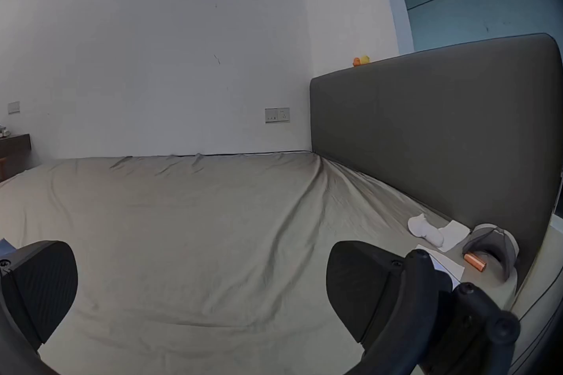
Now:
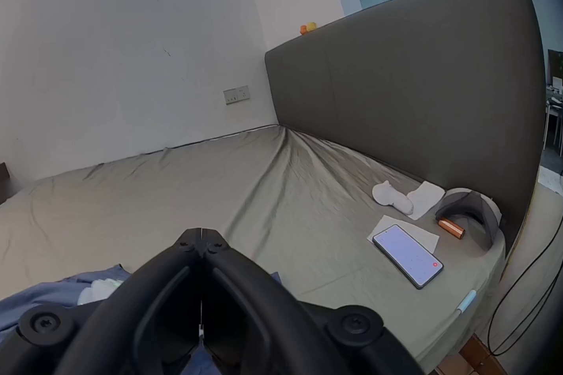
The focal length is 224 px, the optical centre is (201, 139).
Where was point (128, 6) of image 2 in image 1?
[186, 8]
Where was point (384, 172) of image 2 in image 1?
[416, 208]
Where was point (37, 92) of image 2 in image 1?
[78, 73]
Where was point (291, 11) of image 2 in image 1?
[345, 43]
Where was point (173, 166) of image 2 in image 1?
[207, 172]
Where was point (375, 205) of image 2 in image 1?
[409, 235]
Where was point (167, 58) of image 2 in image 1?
[216, 66]
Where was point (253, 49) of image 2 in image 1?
[299, 73]
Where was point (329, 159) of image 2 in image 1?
[365, 190]
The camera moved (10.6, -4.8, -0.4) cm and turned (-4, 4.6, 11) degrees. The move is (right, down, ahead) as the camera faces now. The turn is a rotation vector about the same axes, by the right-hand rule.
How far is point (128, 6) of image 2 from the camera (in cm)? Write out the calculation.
In image 1: (186, 8)
Lens distortion: too large to triangulate
Depth ≈ 131.6 cm
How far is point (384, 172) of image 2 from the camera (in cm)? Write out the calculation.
In image 1: (416, 208)
Lens distortion: too large to triangulate
Depth ≈ 53.8 cm
